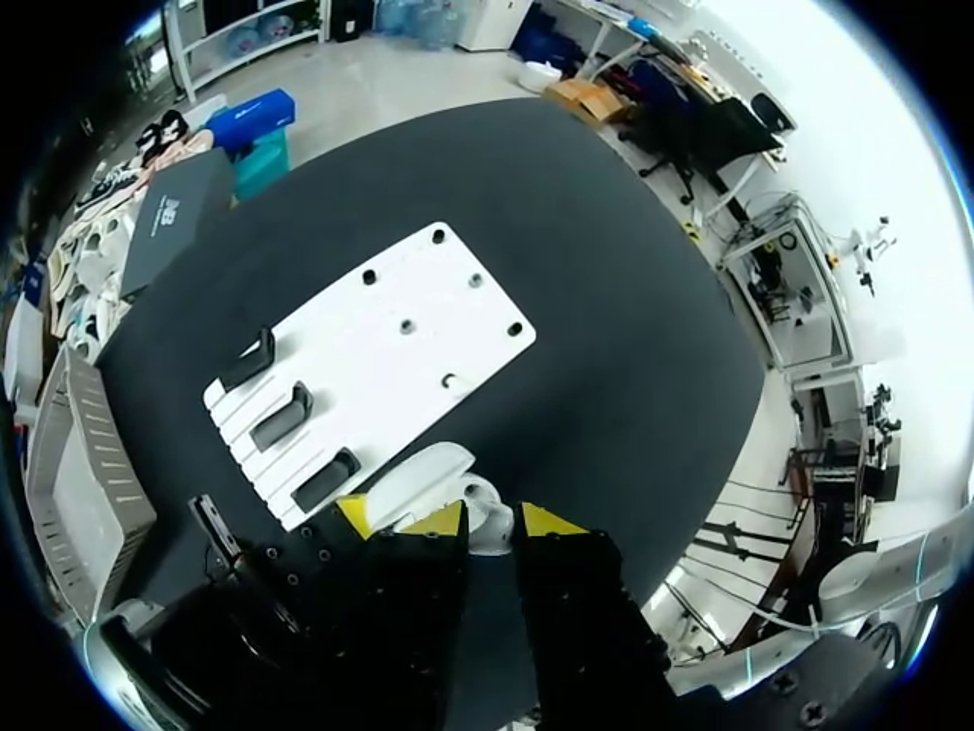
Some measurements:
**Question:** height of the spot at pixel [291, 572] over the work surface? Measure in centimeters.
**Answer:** 15.5 cm.

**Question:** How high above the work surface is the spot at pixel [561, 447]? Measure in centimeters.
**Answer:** 0.0 cm.

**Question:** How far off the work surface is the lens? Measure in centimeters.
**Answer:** 28.4 cm.

